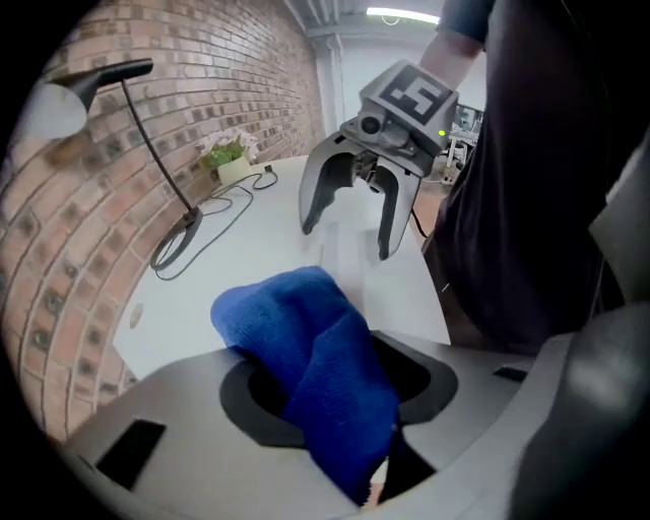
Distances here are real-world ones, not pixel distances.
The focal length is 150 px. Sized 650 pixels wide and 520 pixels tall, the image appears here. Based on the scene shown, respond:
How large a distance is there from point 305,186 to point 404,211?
0.100 meters

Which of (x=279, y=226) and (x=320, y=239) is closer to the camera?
(x=320, y=239)

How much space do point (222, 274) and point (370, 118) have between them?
0.879ft

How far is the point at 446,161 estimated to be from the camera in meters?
2.747

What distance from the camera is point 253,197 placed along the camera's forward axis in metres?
0.355

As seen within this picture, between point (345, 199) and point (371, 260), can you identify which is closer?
point (371, 260)

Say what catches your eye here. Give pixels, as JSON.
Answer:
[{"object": "cloth", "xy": [326, 355]}]

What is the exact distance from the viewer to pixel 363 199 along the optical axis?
0.291 metres

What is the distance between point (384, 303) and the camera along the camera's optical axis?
0.498 ft

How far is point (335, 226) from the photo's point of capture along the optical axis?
0.241 metres

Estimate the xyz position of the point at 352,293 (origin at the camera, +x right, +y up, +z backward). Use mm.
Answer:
(16, -44, -164)

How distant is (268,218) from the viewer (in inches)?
11.04

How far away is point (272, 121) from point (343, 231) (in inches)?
44.89

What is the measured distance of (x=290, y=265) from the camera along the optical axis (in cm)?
19.8

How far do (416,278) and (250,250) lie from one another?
244 millimetres

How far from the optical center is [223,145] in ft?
1.242

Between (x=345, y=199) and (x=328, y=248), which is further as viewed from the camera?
(x=345, y=199)

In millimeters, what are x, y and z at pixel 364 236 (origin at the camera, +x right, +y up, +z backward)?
(38, 25, -222)
